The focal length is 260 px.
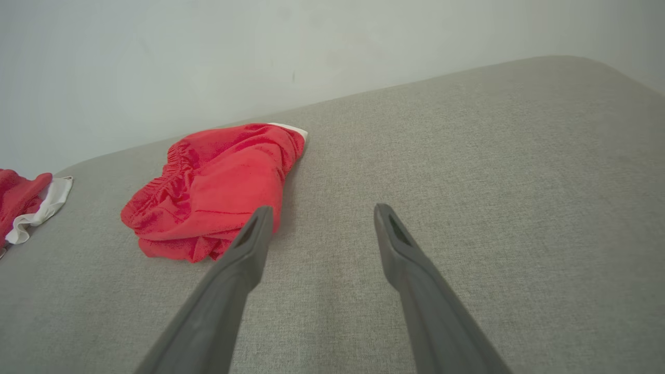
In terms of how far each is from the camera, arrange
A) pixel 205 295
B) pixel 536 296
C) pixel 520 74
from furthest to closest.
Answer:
pixel 520 74 > pixel 536 296 > pixel 205 295

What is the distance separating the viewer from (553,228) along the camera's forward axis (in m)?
0.173

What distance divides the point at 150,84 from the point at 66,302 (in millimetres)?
495

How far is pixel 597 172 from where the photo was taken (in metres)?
0.193

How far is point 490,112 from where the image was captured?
0.272m

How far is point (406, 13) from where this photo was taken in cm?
43.9

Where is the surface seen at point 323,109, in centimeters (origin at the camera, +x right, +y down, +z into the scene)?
(-1.5, -14.7, 38.1)

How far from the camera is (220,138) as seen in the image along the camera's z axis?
273 mm

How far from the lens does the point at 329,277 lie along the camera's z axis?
0.628 ft

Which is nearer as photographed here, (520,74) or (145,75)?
(520,74)

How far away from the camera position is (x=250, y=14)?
44.6 cm

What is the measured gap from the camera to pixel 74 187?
408 millimetres

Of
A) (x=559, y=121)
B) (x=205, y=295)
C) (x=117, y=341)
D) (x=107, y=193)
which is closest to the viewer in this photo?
(x=205, y=295)

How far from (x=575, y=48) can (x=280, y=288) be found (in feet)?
2.228

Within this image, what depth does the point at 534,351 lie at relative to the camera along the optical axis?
0.135m

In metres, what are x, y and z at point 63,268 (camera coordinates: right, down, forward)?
(-0.308, 0.072, 0.269)

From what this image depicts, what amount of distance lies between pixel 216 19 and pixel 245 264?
1.815 ft

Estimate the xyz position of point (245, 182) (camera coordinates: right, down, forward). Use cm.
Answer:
(-7.4, -2.0, 21.2)

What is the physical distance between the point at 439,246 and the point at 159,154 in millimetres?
442

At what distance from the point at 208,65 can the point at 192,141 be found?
13.31 inches

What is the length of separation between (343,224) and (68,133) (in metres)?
0.854

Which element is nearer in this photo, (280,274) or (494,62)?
(280,274)

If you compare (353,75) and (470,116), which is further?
(353,75)
